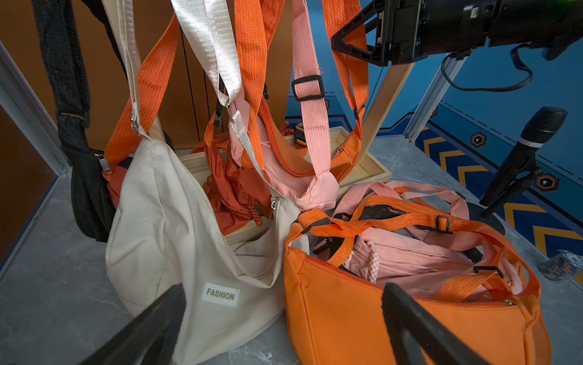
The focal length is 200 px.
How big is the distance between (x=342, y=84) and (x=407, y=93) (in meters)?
0.654

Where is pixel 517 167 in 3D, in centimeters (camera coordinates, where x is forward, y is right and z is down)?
(45.7, 52.1, -2.5)

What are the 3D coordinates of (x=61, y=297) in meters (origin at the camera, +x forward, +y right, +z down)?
(0.321, -0.354, 0.175)

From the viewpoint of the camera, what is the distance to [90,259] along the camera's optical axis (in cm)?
36.5

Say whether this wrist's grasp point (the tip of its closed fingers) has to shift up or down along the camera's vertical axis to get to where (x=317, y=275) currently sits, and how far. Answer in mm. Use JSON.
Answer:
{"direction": "down", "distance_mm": 68}

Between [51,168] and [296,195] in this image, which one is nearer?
[296,195]

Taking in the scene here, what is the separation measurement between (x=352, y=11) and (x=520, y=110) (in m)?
0.680

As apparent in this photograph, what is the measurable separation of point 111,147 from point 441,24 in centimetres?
39.8

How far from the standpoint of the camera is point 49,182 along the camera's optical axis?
0.500m

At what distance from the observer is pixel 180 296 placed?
0.287ft

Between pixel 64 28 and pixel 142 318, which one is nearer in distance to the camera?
pixel 142 318

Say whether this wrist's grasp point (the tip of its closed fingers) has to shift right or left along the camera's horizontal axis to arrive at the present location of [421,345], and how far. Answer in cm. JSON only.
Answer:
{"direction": "right", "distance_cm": 4.9}

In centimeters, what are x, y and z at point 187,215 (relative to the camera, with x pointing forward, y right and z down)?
(26.7, -12.8, 4.4)

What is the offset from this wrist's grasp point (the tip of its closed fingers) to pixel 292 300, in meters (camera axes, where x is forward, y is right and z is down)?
(0.175, 0.010, 0.101)

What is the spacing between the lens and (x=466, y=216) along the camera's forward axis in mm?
509

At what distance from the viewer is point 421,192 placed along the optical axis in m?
0.558

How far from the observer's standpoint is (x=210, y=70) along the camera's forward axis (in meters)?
0.220

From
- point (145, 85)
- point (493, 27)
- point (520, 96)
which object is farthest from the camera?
point (520, 96)

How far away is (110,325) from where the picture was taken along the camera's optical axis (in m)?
0.307

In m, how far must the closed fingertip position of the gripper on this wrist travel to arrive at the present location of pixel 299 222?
0.207

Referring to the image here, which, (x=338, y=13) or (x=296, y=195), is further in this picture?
(x=296, y=195)

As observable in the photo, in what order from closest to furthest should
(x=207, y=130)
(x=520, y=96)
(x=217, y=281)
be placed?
(x=217, y=281) < (x=207, y=130) < (x=520, y=96)

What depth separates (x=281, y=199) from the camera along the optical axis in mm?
308

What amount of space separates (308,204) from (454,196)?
0.459 metres

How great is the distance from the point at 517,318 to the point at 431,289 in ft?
0.302

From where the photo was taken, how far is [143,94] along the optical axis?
24.7 centimetres

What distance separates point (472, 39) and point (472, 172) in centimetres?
70.5
